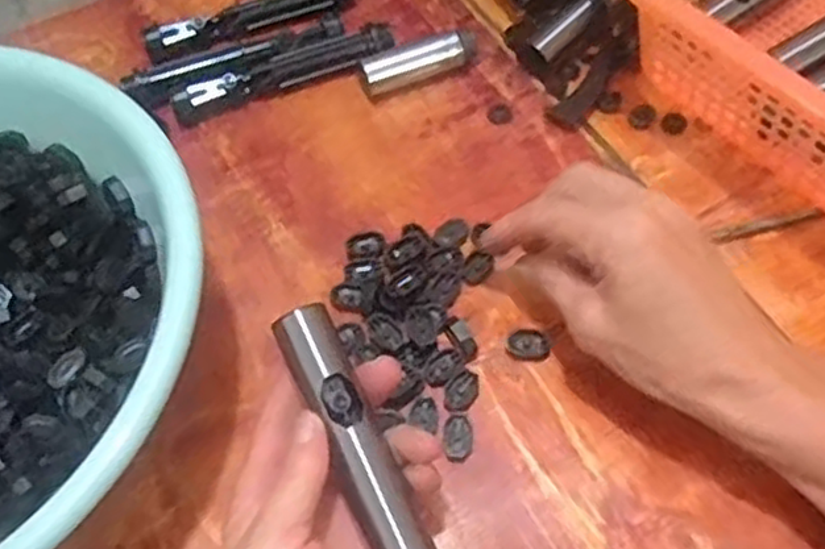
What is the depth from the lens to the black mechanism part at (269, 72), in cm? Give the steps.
Opposite edges: (173, 111), (393, 33)
True span across the line of sight ~ 14.7 cm
Span in pixels = sqrt((393 - 173)**2 + (111 - 33)**2) = 233 px
Focal length ~ 840 px
Distance = focal length * true span / span in pixels = 840 * 14.7 / 233 = 53.0 cm
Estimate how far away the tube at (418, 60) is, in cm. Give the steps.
Opposite edges: (361, 81), (474, 41)
True span across the line of sight ~ 7.6 cm
Span in pixels = sqrt((474 - 361)**2 + (81 - 41)**2) = 120 px
Distance = focal length * true span / span in pixels = 840 * 7.6 / 120 = 53.2 cm
